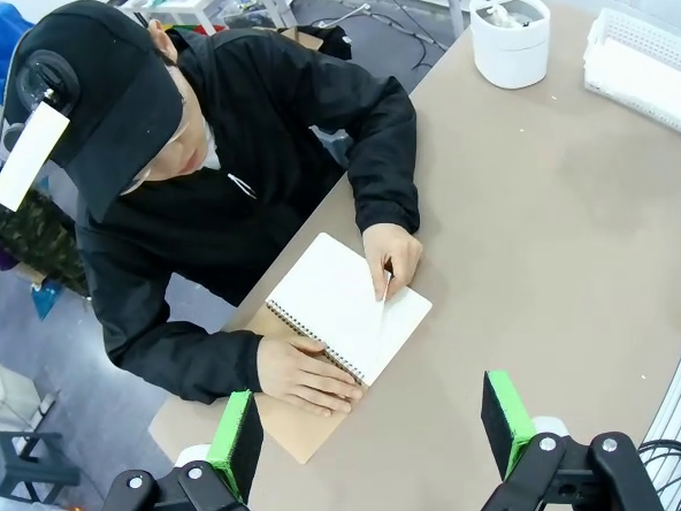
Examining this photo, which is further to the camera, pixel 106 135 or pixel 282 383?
pixel 282 383

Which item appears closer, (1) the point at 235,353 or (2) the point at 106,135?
(2) the point at 106,135

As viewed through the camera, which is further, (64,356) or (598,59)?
(64,356)

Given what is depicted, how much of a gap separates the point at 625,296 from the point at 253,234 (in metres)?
0.576

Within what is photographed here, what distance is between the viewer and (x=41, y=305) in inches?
77.38

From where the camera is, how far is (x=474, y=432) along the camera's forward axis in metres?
0.465

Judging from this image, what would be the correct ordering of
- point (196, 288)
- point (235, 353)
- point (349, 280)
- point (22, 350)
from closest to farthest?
point (235, 353), point (349, 280), point (196, 288), point (22, 350)

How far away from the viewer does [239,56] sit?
1.775 ft

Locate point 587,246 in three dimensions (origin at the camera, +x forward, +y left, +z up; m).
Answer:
(0.518, -0.349, 0.014)

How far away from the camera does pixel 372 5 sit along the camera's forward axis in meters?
2.389

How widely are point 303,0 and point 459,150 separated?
265.6 centimetres

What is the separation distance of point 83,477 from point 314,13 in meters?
3.060

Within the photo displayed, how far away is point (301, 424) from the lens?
529 millimetres

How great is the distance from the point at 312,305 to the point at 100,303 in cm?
33.0

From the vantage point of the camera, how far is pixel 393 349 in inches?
21.21

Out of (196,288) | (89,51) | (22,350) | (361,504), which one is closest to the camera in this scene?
(89,51)

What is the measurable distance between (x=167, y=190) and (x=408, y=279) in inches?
14.23

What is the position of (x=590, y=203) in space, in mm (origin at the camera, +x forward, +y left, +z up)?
(541, -373, 80)

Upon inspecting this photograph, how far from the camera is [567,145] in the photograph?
0.591 metres

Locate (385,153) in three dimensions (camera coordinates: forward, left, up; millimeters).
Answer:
(603, -67, 151)

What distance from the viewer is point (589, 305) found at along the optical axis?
485 millimetres

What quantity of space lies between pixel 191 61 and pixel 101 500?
1.860 meters

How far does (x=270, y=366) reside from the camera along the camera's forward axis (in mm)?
527
